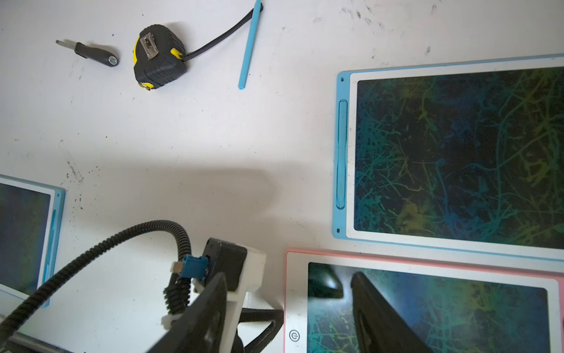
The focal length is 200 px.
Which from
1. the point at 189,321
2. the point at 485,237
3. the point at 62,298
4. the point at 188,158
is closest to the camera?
the point at 189,321

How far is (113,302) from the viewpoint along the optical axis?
0.30 metres

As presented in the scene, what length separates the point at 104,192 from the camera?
0.32 metres

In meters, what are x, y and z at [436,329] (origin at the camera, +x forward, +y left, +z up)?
(0.209, -0.162, -0.153)

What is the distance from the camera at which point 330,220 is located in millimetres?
243

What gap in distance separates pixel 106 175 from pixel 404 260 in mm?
444

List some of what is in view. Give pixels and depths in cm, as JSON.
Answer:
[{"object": "blue stylus", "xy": [249, 46], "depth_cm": 27.4}, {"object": "blue-framed tablet", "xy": [458, 152], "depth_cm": 21.2}]

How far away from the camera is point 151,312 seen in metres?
0.29

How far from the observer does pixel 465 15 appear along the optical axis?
22.3 cm

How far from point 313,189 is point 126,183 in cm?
29.3

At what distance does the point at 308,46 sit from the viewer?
0.26 m

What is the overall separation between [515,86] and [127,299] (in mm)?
554

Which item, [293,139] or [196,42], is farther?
[196,42]

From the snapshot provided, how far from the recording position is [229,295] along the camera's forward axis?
0.14 m

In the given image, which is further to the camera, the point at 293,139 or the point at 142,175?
the point at 142,175

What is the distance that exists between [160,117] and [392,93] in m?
0.33

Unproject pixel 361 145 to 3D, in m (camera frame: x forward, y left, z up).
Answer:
(0.235, -0.093, 0.032)

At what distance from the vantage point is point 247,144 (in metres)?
0.27
